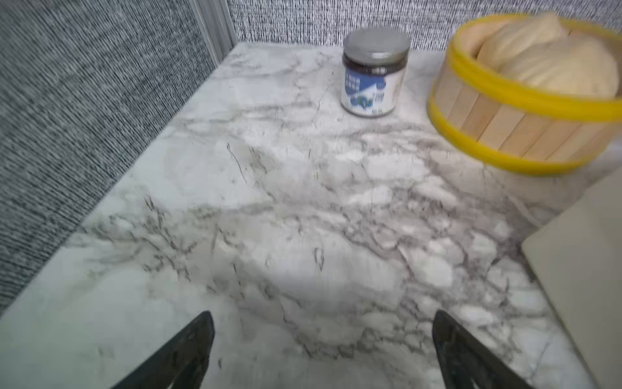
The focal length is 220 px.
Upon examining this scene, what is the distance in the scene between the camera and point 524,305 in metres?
0.140

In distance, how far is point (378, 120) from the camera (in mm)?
252

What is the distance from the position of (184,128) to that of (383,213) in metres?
0.250

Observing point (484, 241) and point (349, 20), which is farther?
point (349, 20)

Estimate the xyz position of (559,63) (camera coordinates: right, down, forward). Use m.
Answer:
(0.186, -0.098, 0.168)

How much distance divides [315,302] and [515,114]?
0.666 ft

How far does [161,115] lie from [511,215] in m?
0.380

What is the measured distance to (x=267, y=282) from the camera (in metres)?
0.154

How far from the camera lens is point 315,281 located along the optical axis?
0.504ft

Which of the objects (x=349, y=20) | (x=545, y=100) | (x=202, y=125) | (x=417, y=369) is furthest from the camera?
(x=349, y=20)

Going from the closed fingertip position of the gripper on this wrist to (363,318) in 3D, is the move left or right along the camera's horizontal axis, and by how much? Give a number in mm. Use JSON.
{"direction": "right", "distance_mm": 29}

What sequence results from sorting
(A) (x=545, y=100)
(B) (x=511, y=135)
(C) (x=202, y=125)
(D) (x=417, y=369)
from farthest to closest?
(C) (x=202, y=125) > (B) (x=511, y=135) > (A) (x=545, y=100) > (D) (x=417, y=369)

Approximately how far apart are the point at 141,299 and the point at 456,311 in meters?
0.212

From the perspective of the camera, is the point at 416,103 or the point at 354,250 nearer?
the point at 354,250

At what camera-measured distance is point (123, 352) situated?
0.437ft

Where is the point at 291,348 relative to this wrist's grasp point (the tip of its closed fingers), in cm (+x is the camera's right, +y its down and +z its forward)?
(-1.6, 3.5, 3.7)

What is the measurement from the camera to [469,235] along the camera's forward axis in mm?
169

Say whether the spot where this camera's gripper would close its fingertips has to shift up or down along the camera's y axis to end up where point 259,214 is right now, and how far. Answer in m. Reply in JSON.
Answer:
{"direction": "up", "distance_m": 0.038}

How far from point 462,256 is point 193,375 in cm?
17.3

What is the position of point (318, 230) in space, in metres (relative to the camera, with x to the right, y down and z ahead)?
(0.001, 0.024, 0.176)

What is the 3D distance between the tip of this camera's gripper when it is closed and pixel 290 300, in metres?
0.057

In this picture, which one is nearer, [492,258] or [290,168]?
[492,258]

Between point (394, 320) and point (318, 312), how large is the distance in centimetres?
4.8

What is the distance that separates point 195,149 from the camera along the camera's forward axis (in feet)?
0.785

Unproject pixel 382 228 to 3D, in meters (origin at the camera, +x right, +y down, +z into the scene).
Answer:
(0.052, 0.022, 0.175)

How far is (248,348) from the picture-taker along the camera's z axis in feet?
0.434

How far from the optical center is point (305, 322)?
13.9 centimetres
